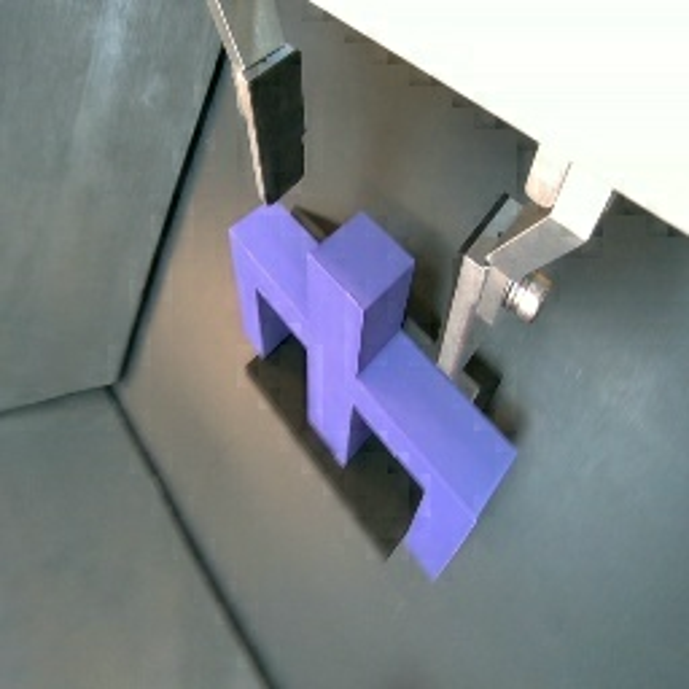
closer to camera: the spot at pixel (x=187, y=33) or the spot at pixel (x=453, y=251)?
The spot at pixel (x=453, y=251).

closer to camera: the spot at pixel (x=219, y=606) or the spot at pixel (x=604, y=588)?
The spot at pixel (x=604, y=588).

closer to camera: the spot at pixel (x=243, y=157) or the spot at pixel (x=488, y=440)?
The spot at pixel (x=488, y=440).

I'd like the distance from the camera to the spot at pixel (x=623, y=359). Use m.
0.188 m.

